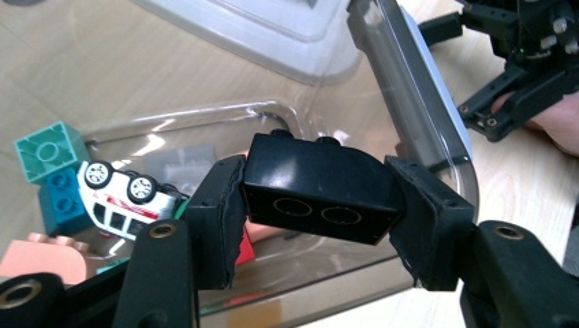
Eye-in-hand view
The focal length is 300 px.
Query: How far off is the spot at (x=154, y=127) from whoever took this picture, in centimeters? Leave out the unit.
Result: 23.4
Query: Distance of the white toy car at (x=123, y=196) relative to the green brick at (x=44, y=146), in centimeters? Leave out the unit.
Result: 7.6
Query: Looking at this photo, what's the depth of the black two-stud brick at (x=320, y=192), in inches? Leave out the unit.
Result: 3.3
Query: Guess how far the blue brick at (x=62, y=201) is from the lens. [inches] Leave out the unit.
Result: 7.0
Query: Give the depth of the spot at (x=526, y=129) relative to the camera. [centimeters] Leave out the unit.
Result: 27.8
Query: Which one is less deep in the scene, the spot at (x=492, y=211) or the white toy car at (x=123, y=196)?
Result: white toy car at (x=123, y=196)
